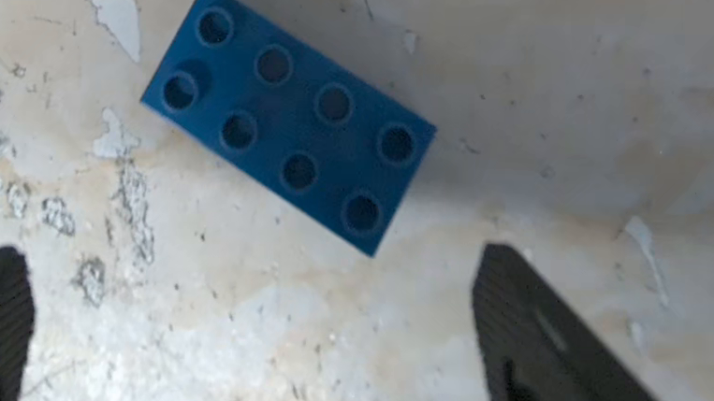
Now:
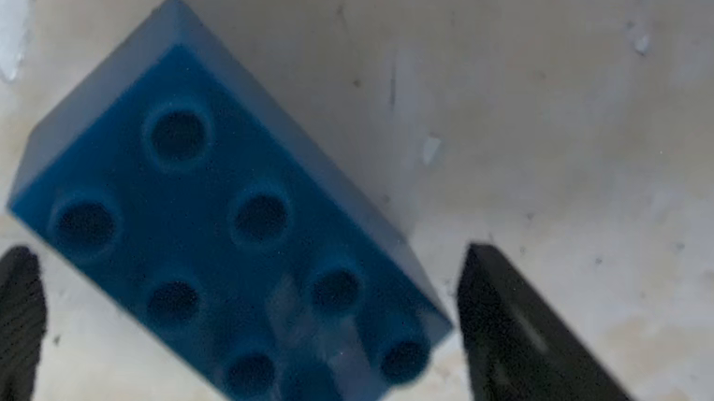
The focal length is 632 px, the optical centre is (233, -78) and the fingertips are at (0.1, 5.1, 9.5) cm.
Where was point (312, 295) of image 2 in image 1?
[319, 111]
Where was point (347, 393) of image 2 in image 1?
[368, 177]
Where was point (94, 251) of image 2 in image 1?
[185, 107]
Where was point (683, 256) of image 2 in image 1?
[654, 78]
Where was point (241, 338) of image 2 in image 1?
[286, 148]
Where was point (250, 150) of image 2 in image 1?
[259, 31]
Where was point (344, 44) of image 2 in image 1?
out of view
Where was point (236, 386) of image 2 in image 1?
[291, 181]
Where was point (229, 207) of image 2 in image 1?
[253, 64]
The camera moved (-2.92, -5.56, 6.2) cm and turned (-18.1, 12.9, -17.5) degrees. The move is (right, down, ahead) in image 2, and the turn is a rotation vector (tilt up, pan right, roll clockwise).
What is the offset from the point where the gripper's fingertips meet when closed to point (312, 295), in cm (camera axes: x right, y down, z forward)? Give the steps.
In image 1: (319, 111)
Lens distortion: small
Without the rotation = (319, 111) rotated by (18.1, -12.9, 17.5) degrees = (148, -97)
Disparity in y = -97 - 295 = -392 px
Pixels from centre = -97 - (-78) = -19 px
Depth = (focal length * move down - pixels from centre * move ahead) / disparity = (632 * (-5.56) - (-19) * 6.2) / (-392) = (-3513.92 - (-117.8)) / (-392) = -3396.12 / (-392) = 8.7 cm
Right of the camera ≈ 1.1 cm
Down from the camera ≈ 4.8 cm
Offset = (right, down, depth) - fingertips = (1.1, 4.8, 8.7) - (0.1, 5.1, 9.5) = (1.0, -0.3, -0.8) cm
Is that point where the fingertips would close? yes
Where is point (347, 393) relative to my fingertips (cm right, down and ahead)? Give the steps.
In image 1: (368, 177)
Lens distortion: small
Without the rotation = (368, 177) rotated by (18.1, -12.9, 17.5) degrees = (174, -30)
Disparity in y = -30 - 393 = -423 px
Pixels from centre = -30 - (-78) = 48 px
Depth = (focal length * move down - pixels from centre * move ahead) / disparity = (632 * (-5.56) - 48 * 6.2) / (-423) = (-3513.92 - 297.6) / (-423) = -3811.52 / (-423) = 9.0 cm
Right of the camera ≈ 1.6 cm
Down from the camera ≈ 6.3 cm
Offset = (right, down, depth) - fingertips = (1.6, 6.3, 9.0) - (0.1, 5.1, 9.5) = (1.5, 1.2, -0.5) cm
Is that point where the fingertips would close? yes
